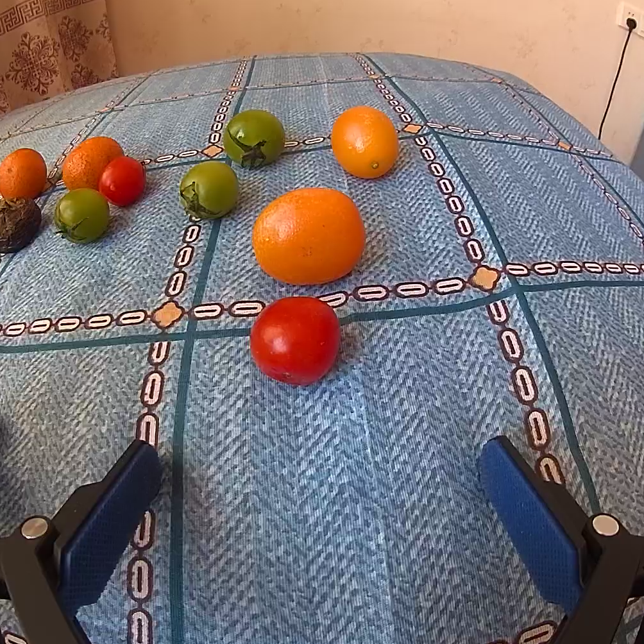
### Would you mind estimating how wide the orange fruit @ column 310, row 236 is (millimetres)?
40 mm.

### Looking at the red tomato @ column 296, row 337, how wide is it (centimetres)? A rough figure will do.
3 cm.

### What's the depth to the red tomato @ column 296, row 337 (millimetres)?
113 mm.

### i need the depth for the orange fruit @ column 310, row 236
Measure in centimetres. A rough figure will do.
13 cm.

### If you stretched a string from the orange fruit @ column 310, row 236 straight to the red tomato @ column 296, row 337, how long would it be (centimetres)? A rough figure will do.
4 cm.

